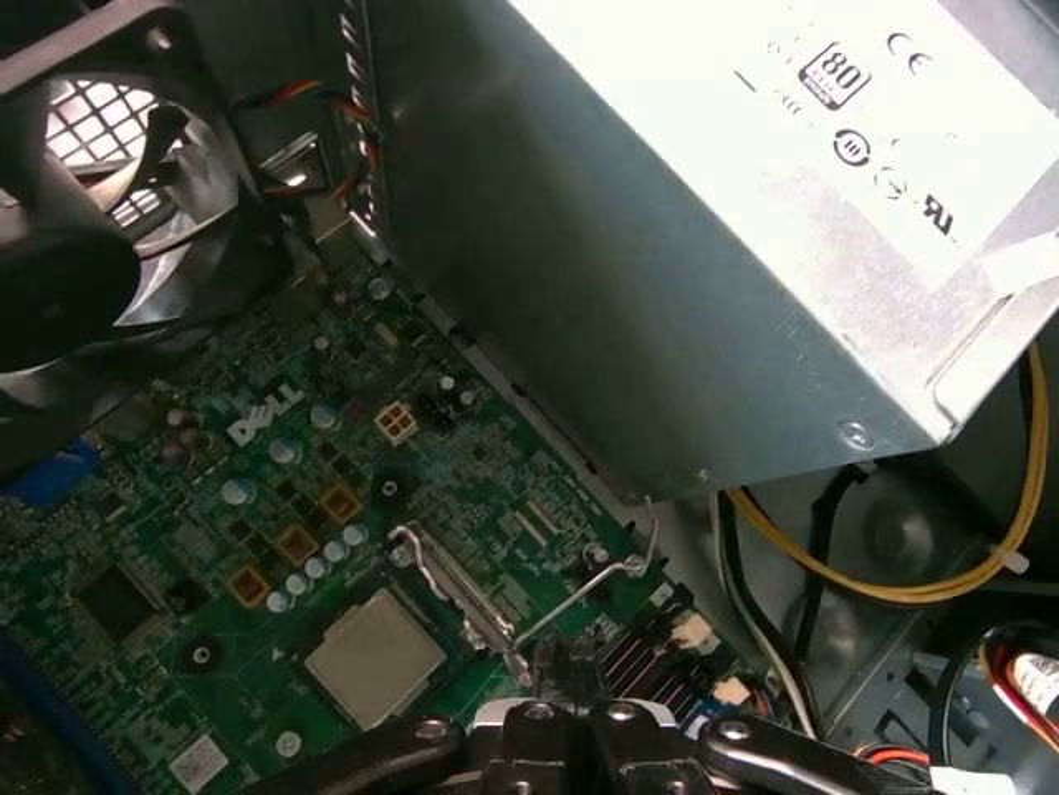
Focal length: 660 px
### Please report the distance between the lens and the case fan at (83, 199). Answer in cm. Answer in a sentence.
The case fan at (83, 199) sits 12 centimeters from the camera.

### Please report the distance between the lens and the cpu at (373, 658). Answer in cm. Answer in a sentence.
The cpu at (373, 658) sits 20 centimeters from the camera.

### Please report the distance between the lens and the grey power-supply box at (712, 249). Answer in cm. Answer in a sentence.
The grey power-supply box at (712, 249) sits 11 centimeters from the camera.

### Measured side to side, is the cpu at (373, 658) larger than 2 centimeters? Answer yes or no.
Yes.

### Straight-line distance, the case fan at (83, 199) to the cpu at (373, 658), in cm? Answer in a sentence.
The estimated distance from the cpu at (373, 658) to the case fan at (83, 199) is 15 centimeters.

